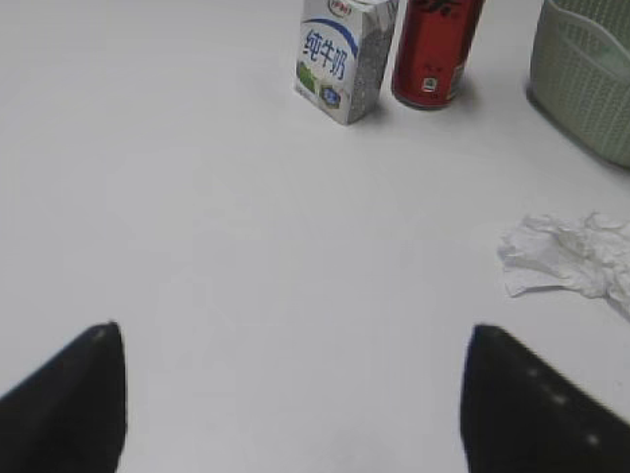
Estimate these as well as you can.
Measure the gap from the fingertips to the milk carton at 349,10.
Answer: 36.6 centimeters
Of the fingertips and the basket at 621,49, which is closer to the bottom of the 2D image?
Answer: The fingertips
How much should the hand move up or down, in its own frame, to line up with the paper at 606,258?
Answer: Down 11.5 centimeters
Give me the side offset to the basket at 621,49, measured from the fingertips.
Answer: Right 22.0 centimeters
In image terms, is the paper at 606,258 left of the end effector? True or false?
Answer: False
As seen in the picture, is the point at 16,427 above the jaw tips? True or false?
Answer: False
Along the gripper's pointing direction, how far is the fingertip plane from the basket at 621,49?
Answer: 34.5 centimeters
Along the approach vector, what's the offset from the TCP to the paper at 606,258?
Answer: 28.0 centimeters
